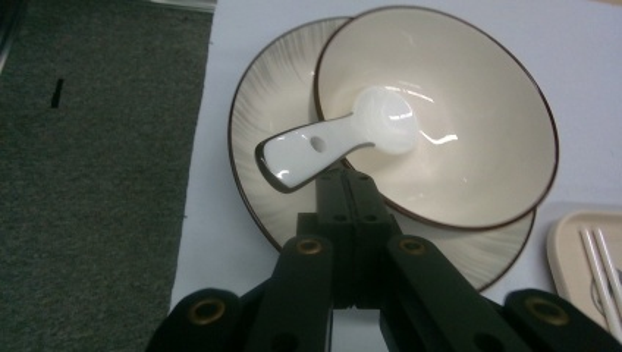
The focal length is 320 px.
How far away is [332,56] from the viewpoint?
14.1cm

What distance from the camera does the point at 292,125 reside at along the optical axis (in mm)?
198

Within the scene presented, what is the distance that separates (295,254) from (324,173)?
0.050 metres

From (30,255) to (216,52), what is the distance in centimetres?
83.0

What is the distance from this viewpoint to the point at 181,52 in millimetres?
1023

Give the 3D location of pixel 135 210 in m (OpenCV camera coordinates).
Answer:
(-0.448, 0.091, 0.811)

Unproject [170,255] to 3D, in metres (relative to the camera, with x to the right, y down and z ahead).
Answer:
(-0.346, 0.201, 0.786)

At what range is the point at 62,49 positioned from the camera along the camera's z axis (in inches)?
37.18

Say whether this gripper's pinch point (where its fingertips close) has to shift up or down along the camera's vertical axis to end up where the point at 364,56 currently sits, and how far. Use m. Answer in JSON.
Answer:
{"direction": "up", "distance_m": 0.067}

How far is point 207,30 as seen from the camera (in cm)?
108.2

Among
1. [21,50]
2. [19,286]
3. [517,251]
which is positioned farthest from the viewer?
[21,50]

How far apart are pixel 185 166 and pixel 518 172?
33.63 inches

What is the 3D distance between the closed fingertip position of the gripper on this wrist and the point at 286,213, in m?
0.062

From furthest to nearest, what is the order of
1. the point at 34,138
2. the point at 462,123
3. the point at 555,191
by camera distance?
the point at 34,138 → the point at 555,191 → the point at 462,123

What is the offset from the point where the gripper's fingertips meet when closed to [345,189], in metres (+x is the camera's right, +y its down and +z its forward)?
(0.000, -0.002, -0.014)

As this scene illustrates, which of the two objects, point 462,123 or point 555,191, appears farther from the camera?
point 555,191

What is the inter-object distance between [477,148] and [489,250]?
0.056 meters

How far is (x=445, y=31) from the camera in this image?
6.45 inches

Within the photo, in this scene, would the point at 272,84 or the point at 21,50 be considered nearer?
the point at 272,84

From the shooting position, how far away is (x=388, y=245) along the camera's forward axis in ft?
0.239

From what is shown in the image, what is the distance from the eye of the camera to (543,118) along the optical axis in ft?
0.491

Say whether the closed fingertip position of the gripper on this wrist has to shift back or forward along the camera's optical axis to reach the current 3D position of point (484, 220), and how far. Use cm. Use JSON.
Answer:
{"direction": "forward", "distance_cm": 2.6}

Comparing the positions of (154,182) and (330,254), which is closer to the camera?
(330,254)

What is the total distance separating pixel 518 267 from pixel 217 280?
18.0 centimetres

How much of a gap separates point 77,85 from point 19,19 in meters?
0.295

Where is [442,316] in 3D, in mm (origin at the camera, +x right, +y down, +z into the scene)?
(22, 23, 51)

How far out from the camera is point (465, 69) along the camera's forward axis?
6.87 inches
